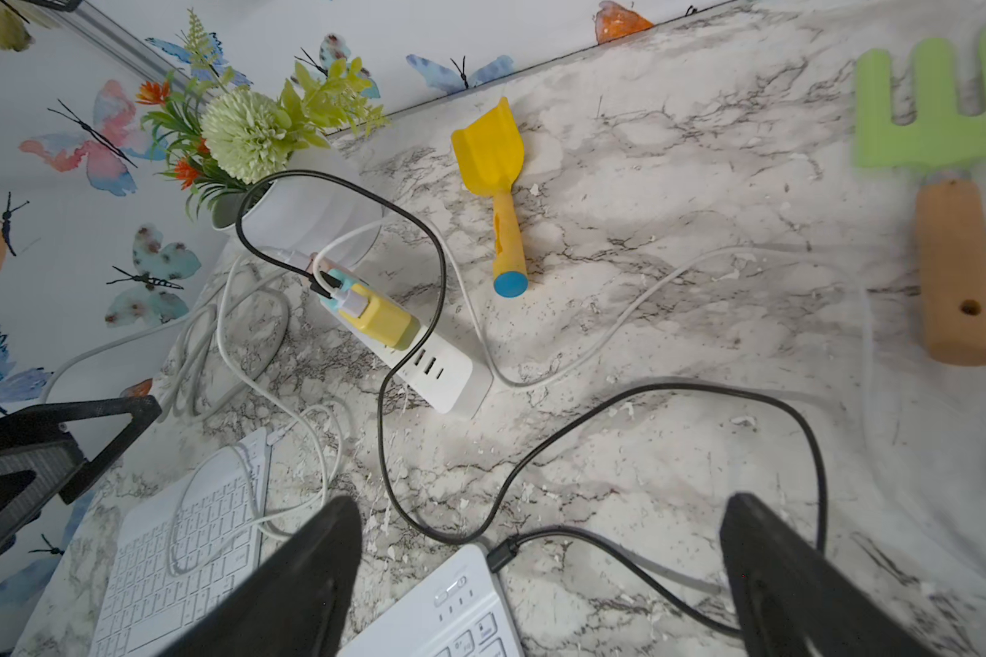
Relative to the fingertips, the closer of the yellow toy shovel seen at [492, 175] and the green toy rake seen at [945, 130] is the green toy rake.
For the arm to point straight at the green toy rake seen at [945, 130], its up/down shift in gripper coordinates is 6 cm up.
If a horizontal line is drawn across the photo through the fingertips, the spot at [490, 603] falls below it.
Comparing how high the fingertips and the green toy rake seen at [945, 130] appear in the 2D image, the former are lower.
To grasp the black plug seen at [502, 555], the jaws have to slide left.
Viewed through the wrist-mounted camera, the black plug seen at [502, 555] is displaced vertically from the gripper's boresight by 15 cm down.
